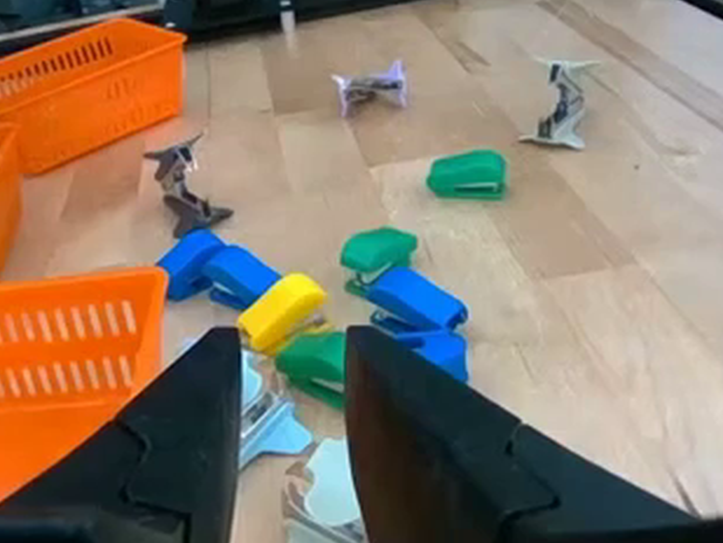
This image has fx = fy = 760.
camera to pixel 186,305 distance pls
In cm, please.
36.5 centimetres
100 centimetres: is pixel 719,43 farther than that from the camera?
no
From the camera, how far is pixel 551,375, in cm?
31.2 centimetres
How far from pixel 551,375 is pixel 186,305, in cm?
16.7 centimetres
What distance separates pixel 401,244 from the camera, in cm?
36.4 centimetres
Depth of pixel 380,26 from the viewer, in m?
0.676 metres
